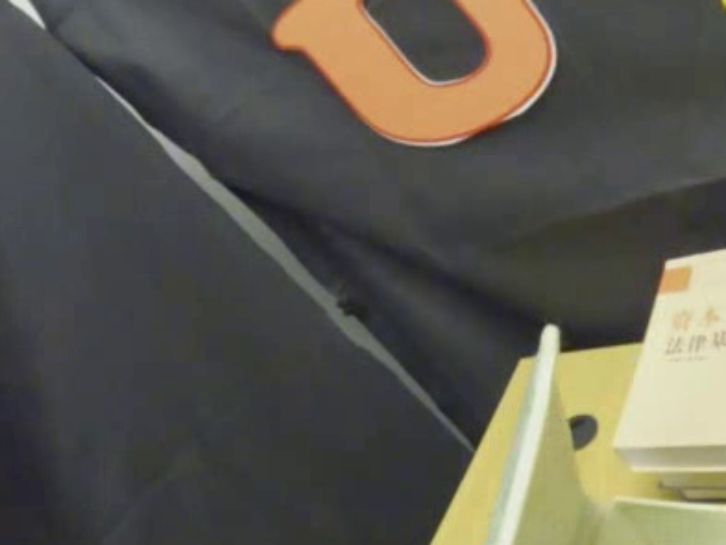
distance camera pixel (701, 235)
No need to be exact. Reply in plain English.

From where the picture was taken, pixel (701, 235) is about 63 cm away.

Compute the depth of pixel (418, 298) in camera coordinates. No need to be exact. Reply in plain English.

Looking through the camera, pixel (418, 298) is about 96 cm away.

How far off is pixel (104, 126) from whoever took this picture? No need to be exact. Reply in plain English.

In camera coordinates, pixel (104, 126) has a depth of 93 cm.

